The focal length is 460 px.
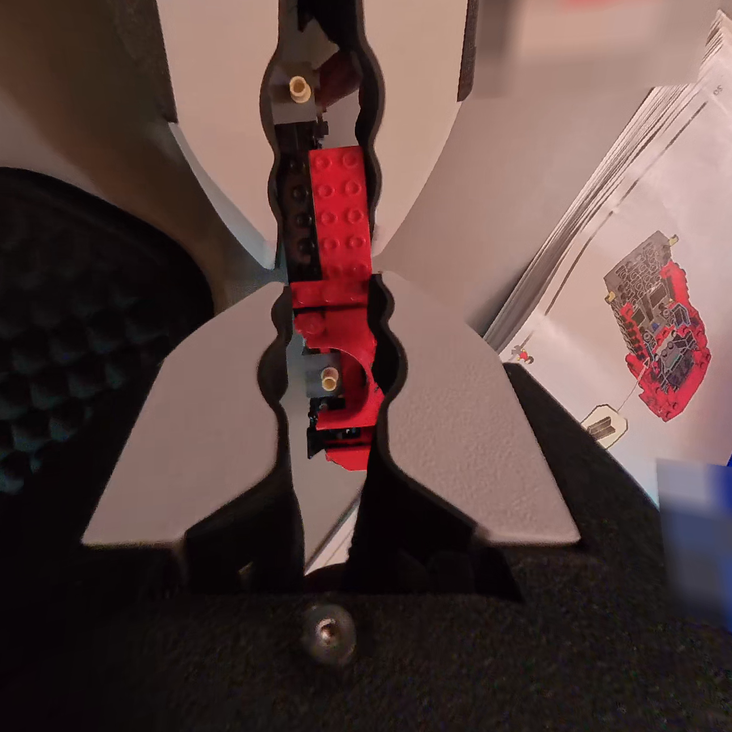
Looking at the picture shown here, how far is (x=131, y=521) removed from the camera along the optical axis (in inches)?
2.59

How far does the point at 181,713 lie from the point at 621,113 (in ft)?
0.80

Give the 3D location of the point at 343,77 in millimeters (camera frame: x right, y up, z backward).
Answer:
(-8, 94, -138)

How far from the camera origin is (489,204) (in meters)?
0.20

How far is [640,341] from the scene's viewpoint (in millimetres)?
219

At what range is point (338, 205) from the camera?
13.5cm

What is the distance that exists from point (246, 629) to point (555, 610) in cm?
3.7

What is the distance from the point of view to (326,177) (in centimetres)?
13.2

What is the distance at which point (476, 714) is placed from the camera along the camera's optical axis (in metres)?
0.05

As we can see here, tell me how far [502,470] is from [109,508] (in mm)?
60

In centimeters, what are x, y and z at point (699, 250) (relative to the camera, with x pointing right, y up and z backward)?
(15.4, 5.5, -21.8)

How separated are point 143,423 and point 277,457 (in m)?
0.03

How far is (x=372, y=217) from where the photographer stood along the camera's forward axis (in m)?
0.14

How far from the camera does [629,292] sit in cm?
21.6

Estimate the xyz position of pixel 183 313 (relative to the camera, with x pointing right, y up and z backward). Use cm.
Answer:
(-7.6, 2.2, -18.2)

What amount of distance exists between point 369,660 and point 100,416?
0.197ft

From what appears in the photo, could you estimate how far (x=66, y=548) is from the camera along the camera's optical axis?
2.46 inches
